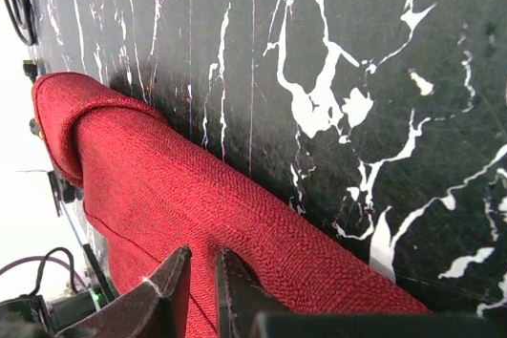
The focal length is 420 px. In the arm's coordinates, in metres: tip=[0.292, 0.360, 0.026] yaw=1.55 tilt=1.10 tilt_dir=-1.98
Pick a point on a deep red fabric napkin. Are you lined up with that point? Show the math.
Deep red fabric napkin: at (169, 200)
Going straight down, the gripper lands at: (200, 255)
Gap right in the image ≈ -0.013 m
Gap up in the image ≈ 0.018 m
Image right, in the arm's axes = (cos(yaw), sin(yaw)) = (cos(1.55), sin(1.55)) = (0.021, 1.000)
Image up, in the arm's axes = (-sin(yaw), cos(yaw)) = (-1.000, 0.021)
Move = gap right · image right + gap up · image up = -0.013 · (0.021, 1.000) + 0.018 · (-1.000, 0.021) = (-0.018, -0.013) m
Target = tip + move = (0.292, 0.360) + (-0.018, -0.013) = (0.274, 0.347) m
Distance to move = √((-0.018)² + (-0.013)²) = 0.022 m
Lined up (within 0.02 m)? 0.022 ≥ 0.02, so no
